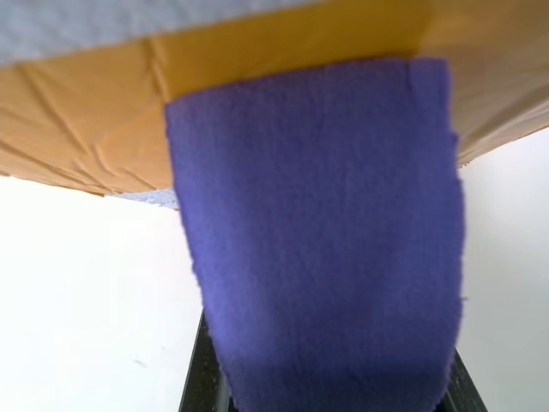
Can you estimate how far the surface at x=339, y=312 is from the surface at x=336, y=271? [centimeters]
Straight line: 0.8 centimeters.

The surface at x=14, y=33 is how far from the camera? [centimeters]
Approximately 4.4 centimeters.

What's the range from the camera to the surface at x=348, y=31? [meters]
About 0.046 meters from the camera.

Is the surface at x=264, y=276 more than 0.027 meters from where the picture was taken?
yes

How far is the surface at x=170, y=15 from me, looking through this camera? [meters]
The camera is 0.043 meters from the surface at x=170, y=15.

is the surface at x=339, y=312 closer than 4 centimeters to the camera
no

